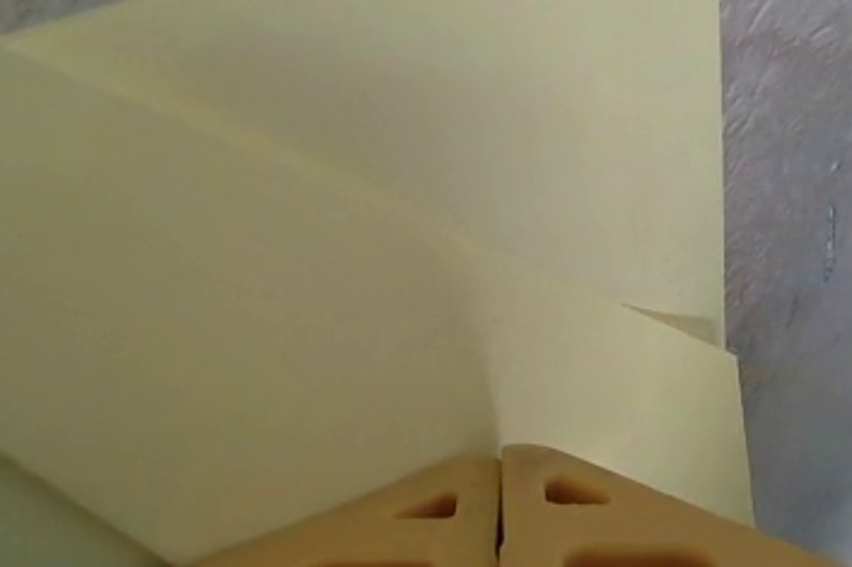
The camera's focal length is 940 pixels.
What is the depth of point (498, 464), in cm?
8.7
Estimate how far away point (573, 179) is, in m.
0.091
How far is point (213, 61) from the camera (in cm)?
6.4
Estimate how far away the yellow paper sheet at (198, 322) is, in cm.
6.6
